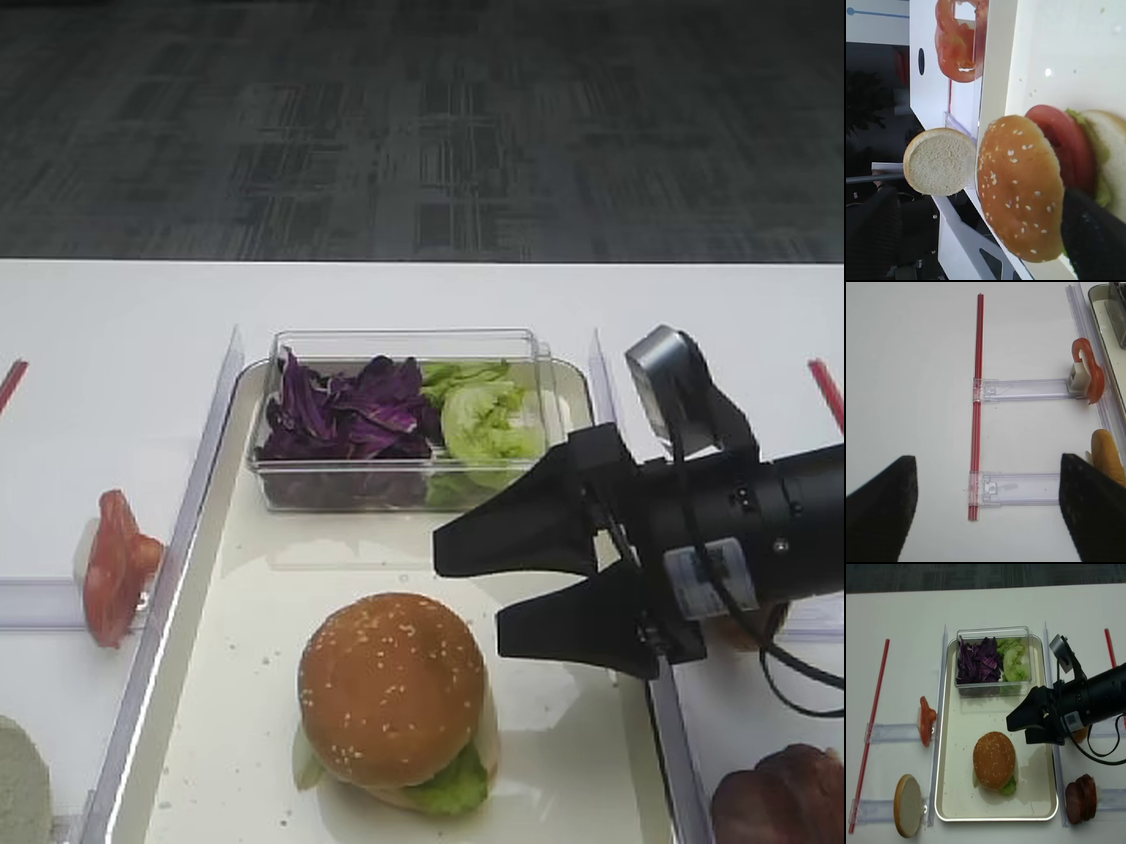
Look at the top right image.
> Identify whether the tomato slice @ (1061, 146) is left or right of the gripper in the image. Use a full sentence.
Relative to my fingers, the tomato slice @ (1061, 146) is on my right.
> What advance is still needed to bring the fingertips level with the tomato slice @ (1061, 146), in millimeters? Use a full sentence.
Along the gripper's pointing direction, the tomato slice @ (1061, 146) lies ahead of the fingertips by 44 millimeters.
